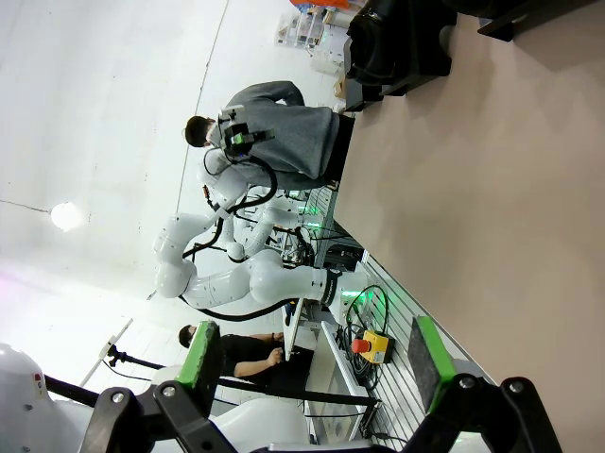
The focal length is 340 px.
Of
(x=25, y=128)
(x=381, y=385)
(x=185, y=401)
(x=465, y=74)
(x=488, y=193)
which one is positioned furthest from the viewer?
(x=25, y=128)

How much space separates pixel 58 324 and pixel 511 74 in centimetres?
454.8

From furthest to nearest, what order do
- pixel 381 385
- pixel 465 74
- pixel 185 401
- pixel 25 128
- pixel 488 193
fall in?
pixel 25 128, pixel 381 385, pixel 465 74, pixel 488 193, pixel 185 401

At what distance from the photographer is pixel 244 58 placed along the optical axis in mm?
4957

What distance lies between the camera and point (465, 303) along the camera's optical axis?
406 mm

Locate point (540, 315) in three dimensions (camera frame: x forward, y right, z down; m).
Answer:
(0.274, 0.234, 0.081)

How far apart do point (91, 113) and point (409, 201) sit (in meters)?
5.507

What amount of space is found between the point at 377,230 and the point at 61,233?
5.628 meters

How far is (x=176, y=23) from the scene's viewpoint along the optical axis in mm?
4540

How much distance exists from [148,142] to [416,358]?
547.7cm

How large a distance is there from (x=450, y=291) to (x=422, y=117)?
14.95 inches

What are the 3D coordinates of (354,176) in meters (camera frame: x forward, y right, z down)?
(1.110, 0.167, -0.189)

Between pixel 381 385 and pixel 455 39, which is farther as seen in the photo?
pixel 381 385

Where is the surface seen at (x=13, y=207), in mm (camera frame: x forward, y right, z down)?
(4249, -4864, -441)

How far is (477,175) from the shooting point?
43.2cm

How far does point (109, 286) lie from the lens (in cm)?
435.1

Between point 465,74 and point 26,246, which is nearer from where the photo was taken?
point 465,74

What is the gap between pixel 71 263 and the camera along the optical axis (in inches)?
176.96

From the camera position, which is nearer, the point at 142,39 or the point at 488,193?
the point at 488,193

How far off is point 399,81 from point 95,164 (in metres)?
5.336

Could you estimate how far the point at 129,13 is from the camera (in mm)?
4272

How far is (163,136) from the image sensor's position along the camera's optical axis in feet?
15.912

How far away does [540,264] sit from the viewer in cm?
29.1
